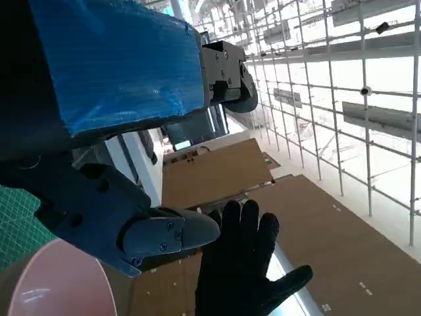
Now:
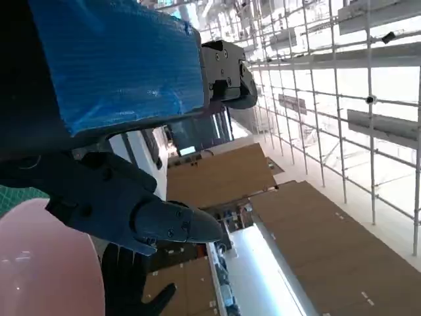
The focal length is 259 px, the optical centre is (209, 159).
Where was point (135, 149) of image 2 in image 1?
[128, 144]
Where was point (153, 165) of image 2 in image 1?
[148, 160]
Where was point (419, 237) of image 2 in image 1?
[415, 227]
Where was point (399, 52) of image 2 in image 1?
[393, 43]
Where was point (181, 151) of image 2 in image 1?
[176, 145]
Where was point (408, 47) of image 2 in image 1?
[401, 37]
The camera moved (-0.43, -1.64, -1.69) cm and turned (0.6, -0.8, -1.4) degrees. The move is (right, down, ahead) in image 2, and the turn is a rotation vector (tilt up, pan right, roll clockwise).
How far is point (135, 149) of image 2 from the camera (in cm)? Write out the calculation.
In image 1: (128, 144)
Lens distortion: small
Corrected for the turn = (128, 144) rotated by (-0.6, 0.8, 1.4) degrees = (132, 145)
Disparity in y = 145 - 149 = -4 px, too small to triangulate
Depth by eye ≈ 104.2 cm
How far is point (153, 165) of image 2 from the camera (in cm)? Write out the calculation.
In image 1: (148, 160)
Lens distortion: small
Corrected for the turn = (148, 160) rotated by (-0.6, 0.8, 1.4) degrees = (152, 161)
Disparity in y = 161 - 165 = -4 px, too small to triangulate
Depth by eye ≈ 117.5 cm
